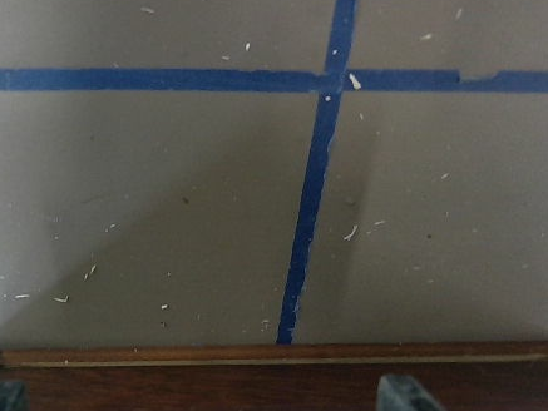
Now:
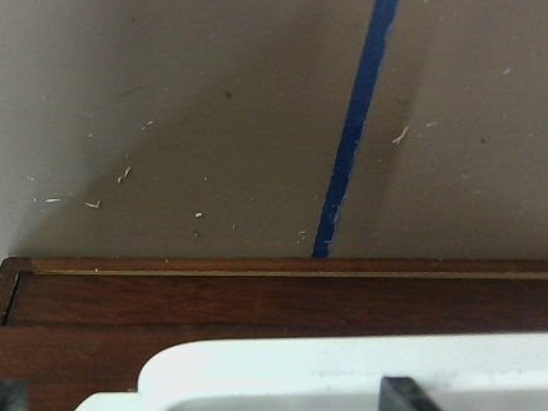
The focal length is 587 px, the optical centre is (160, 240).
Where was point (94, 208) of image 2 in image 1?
[63, 303]
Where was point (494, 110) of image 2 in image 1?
[437, 210]
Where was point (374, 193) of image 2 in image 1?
[330, 285]
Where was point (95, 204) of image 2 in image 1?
[64, 299]
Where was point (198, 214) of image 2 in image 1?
[164, 306]
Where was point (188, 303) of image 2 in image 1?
[155, 396]
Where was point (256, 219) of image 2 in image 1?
[219, 310]
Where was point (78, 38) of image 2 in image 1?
[41, 153]
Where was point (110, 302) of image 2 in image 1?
[79, 396]
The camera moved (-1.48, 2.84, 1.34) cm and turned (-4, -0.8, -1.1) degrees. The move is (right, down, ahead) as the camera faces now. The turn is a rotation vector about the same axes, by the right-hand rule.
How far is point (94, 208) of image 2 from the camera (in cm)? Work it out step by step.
Same point in image 1: (63, 303)
Lens distortion: small
Corrected for the turn = (63, 303) rotated by (4, 0.8, 1.1) degrees = (71, 260)
Shift in y = 260 - 208 = 52 px
Pixels from centre = 260 - 240 = 20 px
Depth = (focal length * move down - pixels from centre * move ahead) / shift = (587 * 2.84 - 20 * 1.34) / 52 = (1667.08 - 26.8) / 52 = 1640.28 / 52 = 31.5 cm
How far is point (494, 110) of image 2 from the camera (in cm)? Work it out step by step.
Same point in image 1: (437, 210)
Lens distortion: small
Corrected for the turn = (437, 210) rotated by (4, 0.8, 1.1) degrees = (450, 174)
Shift in y = 174 - 110 = 64 px
Pixels from centre = 174 - 240 = -66 px
Depth = (focal length * move down - pixels from centre * move ahead) / shift = (587 * 2.84 - (-66) * 1.34) / 64 = (1667.08 - (-88.44)) / 64 = 1755.52 / 64 = 27.4 cm
